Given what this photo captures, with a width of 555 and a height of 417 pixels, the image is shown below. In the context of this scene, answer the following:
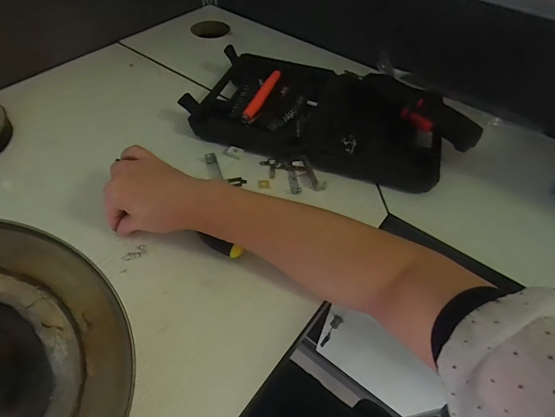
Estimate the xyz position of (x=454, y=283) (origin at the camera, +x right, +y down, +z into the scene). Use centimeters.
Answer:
(14.8, 6.3, 29.4)

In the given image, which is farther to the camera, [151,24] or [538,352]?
[151,24]

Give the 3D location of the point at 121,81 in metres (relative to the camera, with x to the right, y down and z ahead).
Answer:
(-0.268, -0.218, 0.601)

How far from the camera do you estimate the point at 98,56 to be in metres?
0.652

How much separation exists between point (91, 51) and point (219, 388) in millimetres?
650

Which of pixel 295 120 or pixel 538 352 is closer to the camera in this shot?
pixel 538 352

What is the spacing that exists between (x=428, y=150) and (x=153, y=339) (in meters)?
0.394

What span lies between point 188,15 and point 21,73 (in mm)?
344

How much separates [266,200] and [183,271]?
0.121 meters

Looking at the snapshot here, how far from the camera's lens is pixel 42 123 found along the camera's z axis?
53.2 centimetres

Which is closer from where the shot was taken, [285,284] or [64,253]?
[64,253]

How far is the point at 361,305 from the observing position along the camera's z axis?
0.327m

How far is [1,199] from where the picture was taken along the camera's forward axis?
1.431 ft

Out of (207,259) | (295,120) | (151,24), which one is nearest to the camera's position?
(207,259)

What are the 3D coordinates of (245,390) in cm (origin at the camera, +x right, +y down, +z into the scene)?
(-2.8, 15.6, 30.1)

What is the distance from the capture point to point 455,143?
1.450 feet

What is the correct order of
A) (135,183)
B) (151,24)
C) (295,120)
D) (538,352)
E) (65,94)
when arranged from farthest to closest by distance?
(151,24), (65,94), (295,120), (135,183), (538,352)

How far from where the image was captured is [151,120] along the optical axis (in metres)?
0.527

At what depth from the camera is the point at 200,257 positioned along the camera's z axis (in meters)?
0.375

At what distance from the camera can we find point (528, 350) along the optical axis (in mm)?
214

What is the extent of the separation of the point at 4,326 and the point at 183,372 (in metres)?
0.173

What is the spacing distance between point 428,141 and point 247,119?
0.808 ft

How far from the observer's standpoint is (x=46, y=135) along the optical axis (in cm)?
51.9
